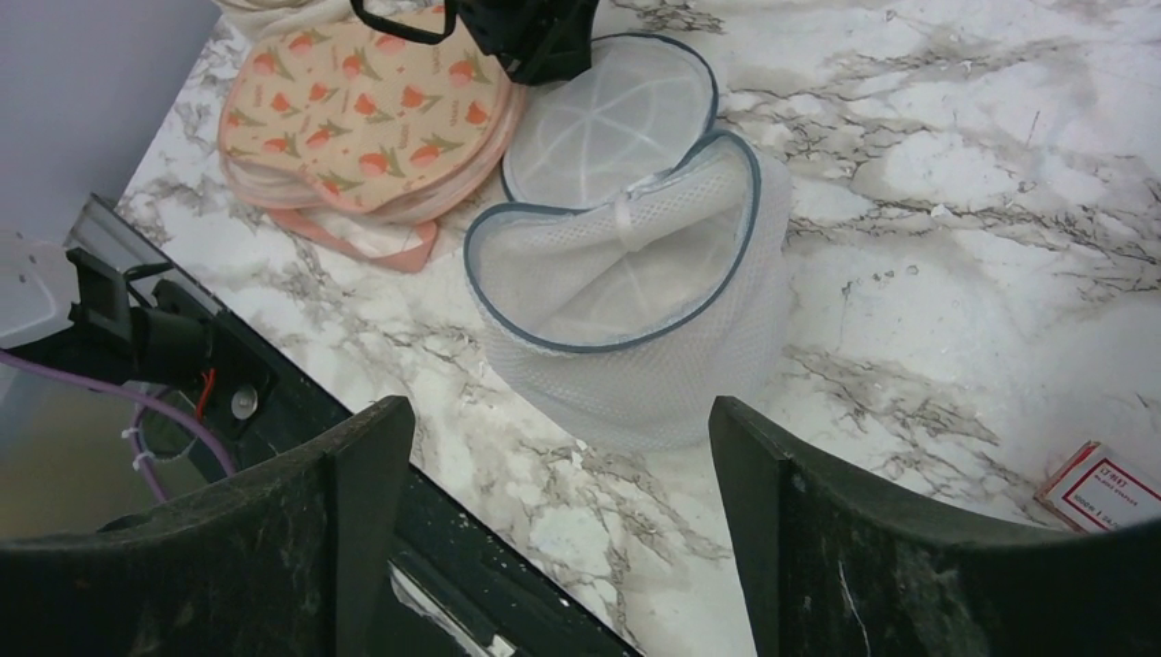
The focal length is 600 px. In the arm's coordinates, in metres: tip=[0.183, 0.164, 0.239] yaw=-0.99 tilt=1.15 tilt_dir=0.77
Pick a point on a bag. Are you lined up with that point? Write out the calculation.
Bag: pixel (631, 288)
Going straight down, the gripper lands at: (719, 444)
Gap right in the image: about -0.050 m
Gap up in the image: about 0.102 m
Image right, in the arm's axes = (cos(yaw), sin(yaw)) = (cos(-0.99), sin(-0.99)) = (0.549, -0.836)
Image up, in the arm's axes = (-sin(yaw), cos(yaw)) = (0.836, 0.549)
Move = gap right * image right + gap up * image up = -0.050 * (0.549, -0.836) + 0.102 * (0.836, 0.549) = (0.058, 0.098) m
New position = tip + move = (0.183, 0.164) + (0.058, 0.098) = (0.241, 0.262) m
Distance to move = sqrt(0.058^2 + 0.098^2) = 0.114 m
Lined up (within 0.02 m)? 0.114 >= 0.02, so no
